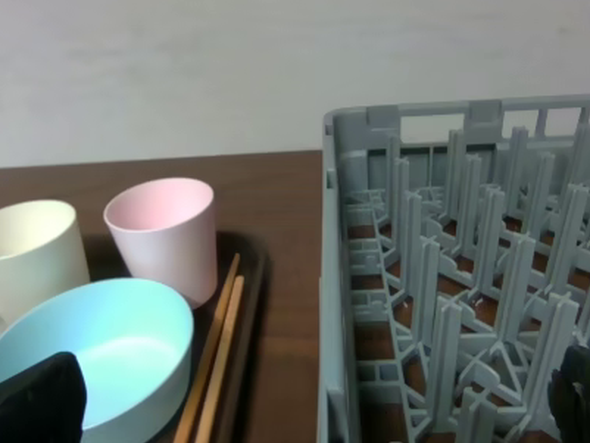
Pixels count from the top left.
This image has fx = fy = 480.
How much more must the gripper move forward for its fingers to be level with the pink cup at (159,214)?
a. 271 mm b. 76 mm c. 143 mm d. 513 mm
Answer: a. 271 mm
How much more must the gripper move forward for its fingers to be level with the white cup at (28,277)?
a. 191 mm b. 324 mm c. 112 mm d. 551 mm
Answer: a. 191 mm
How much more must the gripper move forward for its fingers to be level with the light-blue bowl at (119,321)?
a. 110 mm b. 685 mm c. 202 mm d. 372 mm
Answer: c. 202 mm
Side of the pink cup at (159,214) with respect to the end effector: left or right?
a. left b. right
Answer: a. left
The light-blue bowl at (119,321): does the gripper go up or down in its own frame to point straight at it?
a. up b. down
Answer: b. down
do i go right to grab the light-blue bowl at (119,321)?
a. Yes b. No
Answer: b. No
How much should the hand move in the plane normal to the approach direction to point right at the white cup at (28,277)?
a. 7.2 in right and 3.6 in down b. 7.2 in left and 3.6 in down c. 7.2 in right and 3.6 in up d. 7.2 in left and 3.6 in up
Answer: b. 7.2 in left and 3.6 in down
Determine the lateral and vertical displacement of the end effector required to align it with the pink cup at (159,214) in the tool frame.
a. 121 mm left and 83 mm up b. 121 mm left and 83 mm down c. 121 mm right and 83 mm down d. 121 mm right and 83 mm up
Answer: b. 121 mm left and 83 mm down
